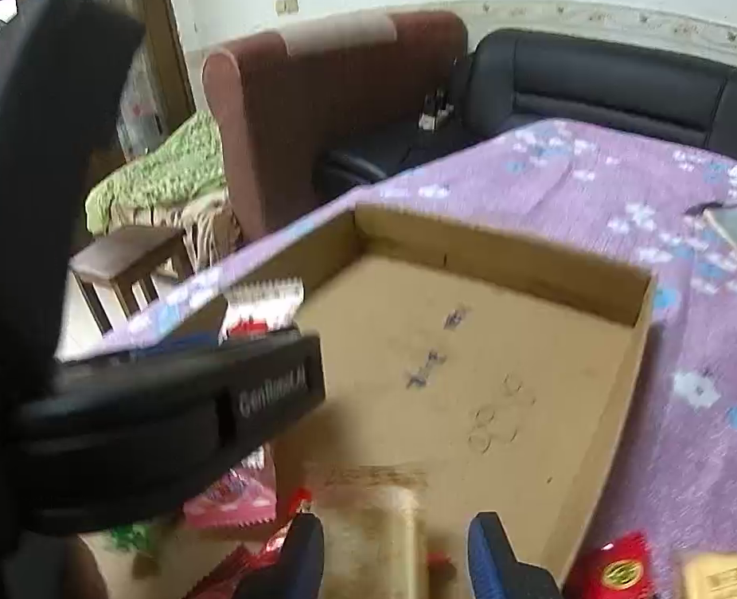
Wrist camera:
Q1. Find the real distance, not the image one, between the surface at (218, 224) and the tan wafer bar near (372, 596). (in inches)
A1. It's about 59.3 in.

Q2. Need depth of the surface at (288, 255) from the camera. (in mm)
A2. About 300 mm from the camera.

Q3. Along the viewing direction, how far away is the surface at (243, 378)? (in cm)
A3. I'd estimate 8.2 cm.

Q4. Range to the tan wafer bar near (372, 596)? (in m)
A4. 0.120 m or so.

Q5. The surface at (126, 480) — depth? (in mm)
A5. About 57 mm.

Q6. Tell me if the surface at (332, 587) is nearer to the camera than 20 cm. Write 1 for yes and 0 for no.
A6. 1

